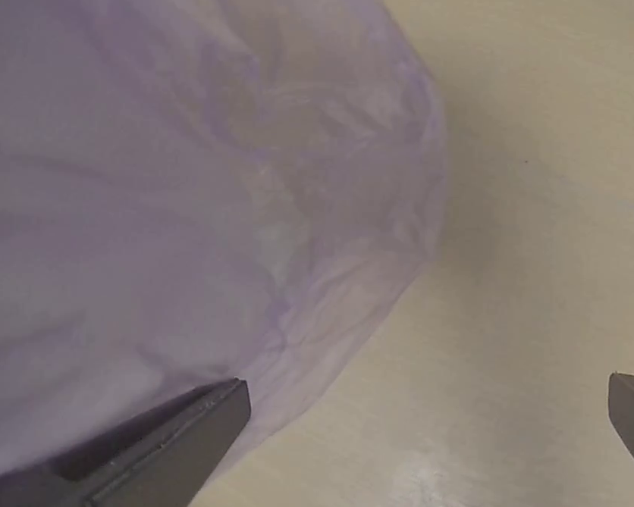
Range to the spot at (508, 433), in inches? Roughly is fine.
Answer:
Roughly 8 inches.
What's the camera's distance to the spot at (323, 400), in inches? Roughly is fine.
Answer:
Roughly 10 inches from the viewpoint.
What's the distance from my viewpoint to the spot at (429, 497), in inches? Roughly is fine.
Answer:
I'd estimate 9 inches.
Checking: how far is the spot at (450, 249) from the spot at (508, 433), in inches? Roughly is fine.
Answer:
Roughly 5 inches in a straight line.
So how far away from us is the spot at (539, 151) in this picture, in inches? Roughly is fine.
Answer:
About 9 inches from the camera.
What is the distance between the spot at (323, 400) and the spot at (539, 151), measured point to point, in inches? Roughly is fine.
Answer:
Somewhere around 9 inches.
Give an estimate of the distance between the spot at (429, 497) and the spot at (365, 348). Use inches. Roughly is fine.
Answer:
4 inches or so.
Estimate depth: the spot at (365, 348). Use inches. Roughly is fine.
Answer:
About 10 inches.
